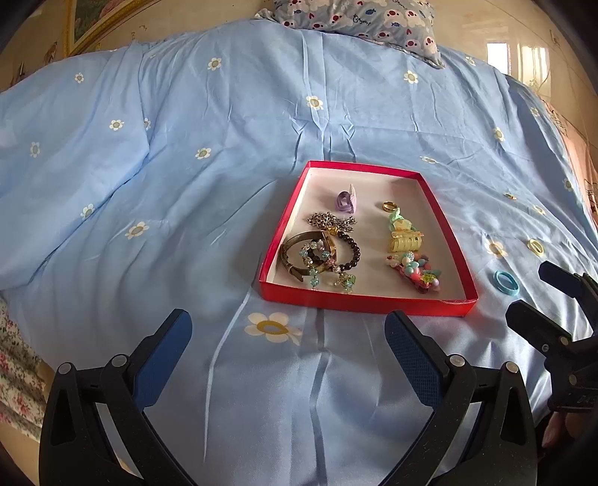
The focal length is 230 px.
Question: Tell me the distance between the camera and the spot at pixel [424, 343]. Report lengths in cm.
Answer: 7.4

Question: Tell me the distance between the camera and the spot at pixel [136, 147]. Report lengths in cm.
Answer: 56.3

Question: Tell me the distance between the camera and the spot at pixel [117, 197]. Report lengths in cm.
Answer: 46.6

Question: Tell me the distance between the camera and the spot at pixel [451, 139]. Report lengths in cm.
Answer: 47.3

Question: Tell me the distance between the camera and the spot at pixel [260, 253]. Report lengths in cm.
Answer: 25.9

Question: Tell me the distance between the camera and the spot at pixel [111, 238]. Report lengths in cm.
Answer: 33.8

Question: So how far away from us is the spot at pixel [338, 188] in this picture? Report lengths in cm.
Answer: 37.2

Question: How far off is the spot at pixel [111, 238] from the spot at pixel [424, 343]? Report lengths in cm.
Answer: 46.9

